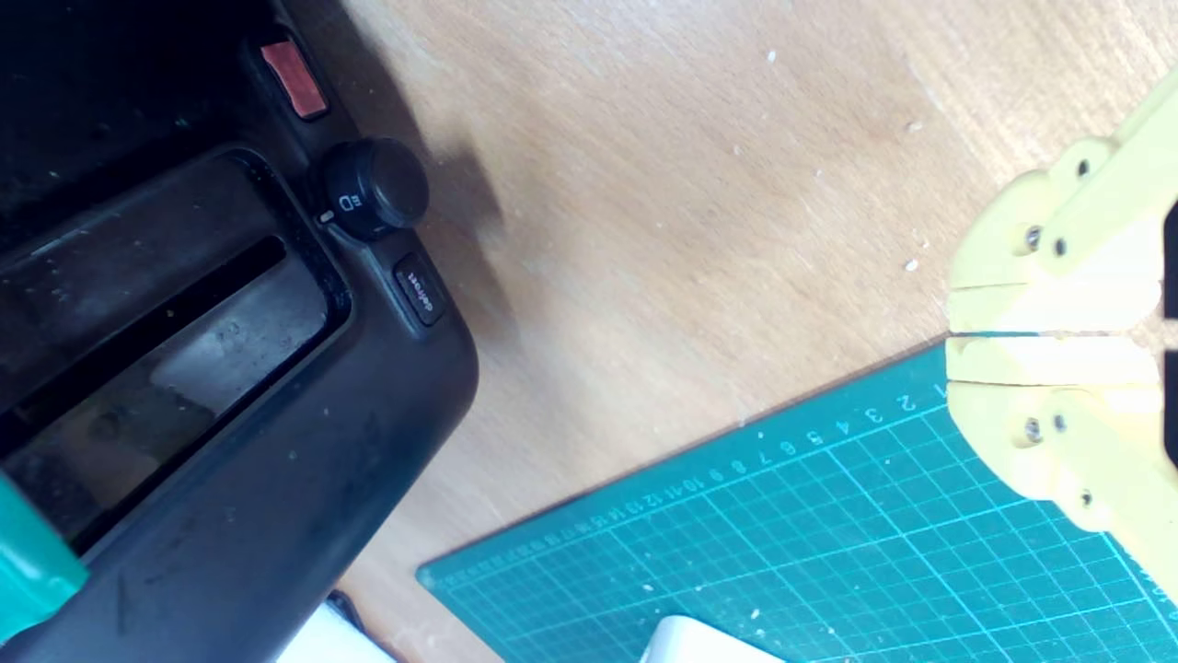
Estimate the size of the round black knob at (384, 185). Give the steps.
Actual span ≈ 3.9 cm
Edge pixels: (329, 197), (425, 178)
Span in pixels = sqrt((425 - 329)^2 + (197 - 178)^2) = 98 px
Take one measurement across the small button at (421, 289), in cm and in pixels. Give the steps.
Actual span ≈ 3.1 cm
Edge pixels: (403, 259), (439, 318)
Span in pixels = sqrt((439 - 403)^2 + (318 - 259)^2) = 69 px
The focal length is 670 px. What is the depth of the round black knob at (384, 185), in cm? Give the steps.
Depth = focal length * actual span / span in pixels = 670 * 3.9 / 98 = 26.7 cm
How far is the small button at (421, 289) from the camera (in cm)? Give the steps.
Depth = focal length * actual span / span in pixels = 670 * 3.1 / 69 = 30.1 cm
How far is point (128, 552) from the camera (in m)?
0.19
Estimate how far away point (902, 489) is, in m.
0.32
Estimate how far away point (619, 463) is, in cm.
39.1
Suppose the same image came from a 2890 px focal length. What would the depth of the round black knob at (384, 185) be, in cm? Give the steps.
Depth = focal length * actual span / span in pixels = 2890 * 3.9 / 98 = 115.0 cm
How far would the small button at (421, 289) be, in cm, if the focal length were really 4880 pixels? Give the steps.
Depth = focal length * actual span / span in pixels = 4880 * 3.1 / 69 = 219.2 cm
